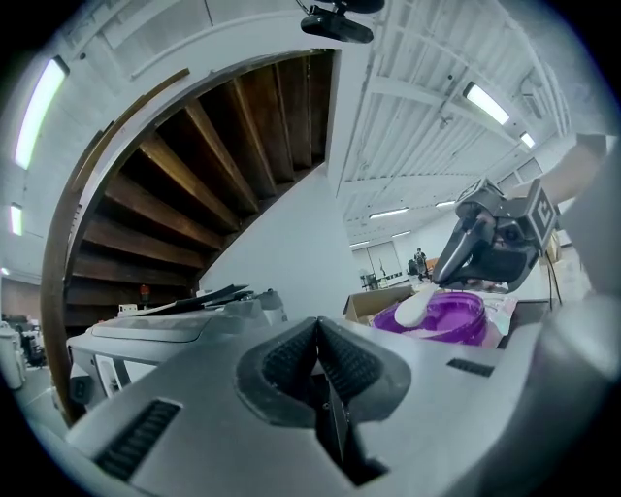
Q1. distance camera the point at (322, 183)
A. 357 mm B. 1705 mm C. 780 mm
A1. B. 1705 mm

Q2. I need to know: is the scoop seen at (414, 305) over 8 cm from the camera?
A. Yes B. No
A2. A. Yes

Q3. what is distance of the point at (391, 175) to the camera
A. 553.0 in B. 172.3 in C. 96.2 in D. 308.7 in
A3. C. 96.2 in

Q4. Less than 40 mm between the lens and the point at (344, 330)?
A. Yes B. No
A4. B. No

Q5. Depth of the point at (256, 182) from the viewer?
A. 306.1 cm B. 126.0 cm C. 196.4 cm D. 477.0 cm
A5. B. 126.0 cm

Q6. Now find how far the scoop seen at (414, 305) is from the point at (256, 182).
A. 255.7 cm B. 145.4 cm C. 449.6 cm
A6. B. 145.4 cm

